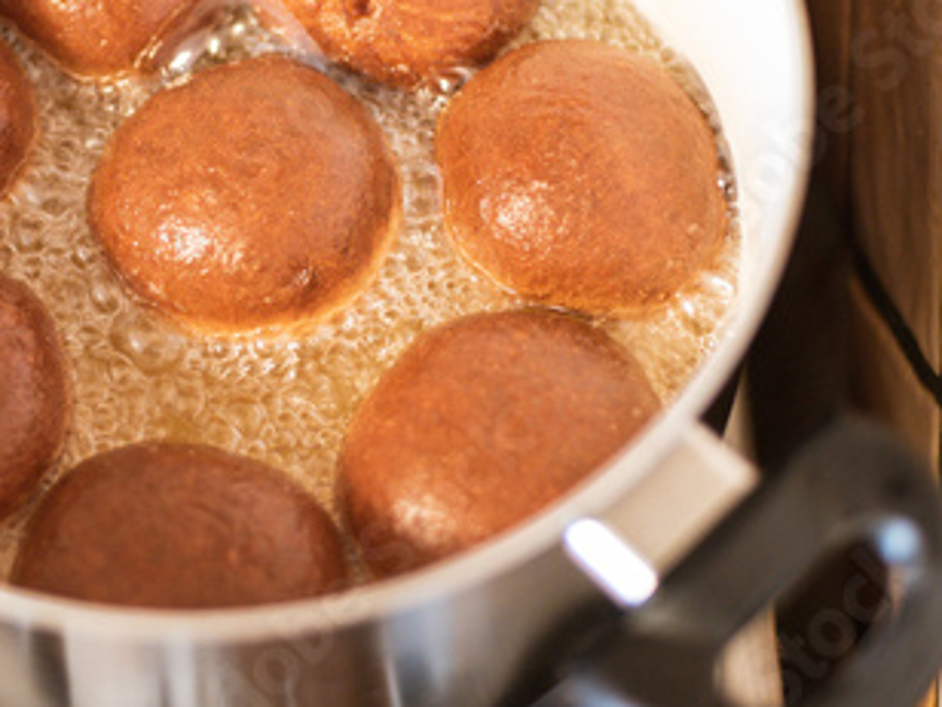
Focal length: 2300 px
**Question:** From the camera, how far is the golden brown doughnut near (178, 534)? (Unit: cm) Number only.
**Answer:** 47.1

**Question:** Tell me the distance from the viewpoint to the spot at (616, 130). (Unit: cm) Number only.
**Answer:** 52.5

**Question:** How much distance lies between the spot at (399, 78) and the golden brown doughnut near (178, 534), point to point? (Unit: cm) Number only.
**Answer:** 14.9

